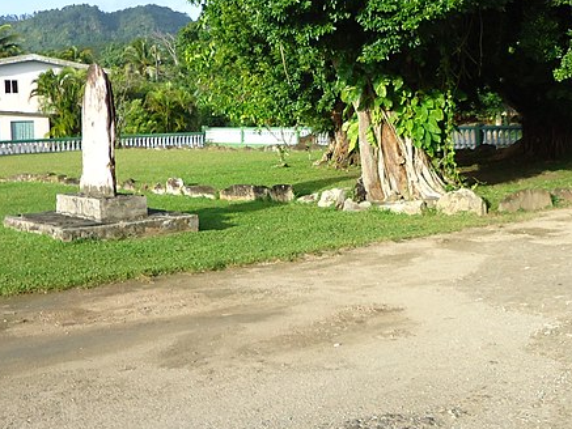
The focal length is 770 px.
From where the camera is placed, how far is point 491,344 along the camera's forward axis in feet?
18.1

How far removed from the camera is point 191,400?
4.66 m

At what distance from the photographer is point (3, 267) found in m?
8.91

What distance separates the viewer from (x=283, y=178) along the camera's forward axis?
849 inches

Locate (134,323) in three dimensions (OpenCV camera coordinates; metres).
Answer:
(-1.24, 0.89, 6.48)

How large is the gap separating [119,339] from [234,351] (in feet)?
3.31

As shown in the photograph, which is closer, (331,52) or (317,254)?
(317,254)

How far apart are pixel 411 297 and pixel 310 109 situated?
11.1 meters

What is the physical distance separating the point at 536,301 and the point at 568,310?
1.28 feet

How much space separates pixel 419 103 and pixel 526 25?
2.94m

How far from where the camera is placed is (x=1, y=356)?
5.72m

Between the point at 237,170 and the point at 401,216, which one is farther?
the point at 237,170

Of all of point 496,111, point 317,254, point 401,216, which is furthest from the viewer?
point 496,111

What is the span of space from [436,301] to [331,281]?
1312 mm

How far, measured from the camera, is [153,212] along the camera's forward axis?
11770 millimetres

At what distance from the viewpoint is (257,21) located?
1141 cm

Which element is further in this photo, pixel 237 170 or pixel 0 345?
pixel 237 170

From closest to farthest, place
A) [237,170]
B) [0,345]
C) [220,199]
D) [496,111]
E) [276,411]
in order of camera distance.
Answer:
[276,411] < [0,345] < [220,199] < [237,170] < [496,111]

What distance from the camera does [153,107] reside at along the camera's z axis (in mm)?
46750

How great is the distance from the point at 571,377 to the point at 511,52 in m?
11.8

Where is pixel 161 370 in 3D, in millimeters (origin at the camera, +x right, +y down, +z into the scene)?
(-817, 1030, 5230)

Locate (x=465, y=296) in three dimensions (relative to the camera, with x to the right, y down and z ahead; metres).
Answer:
(1.64, 0.75, 6.99)

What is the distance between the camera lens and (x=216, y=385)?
4904 mm
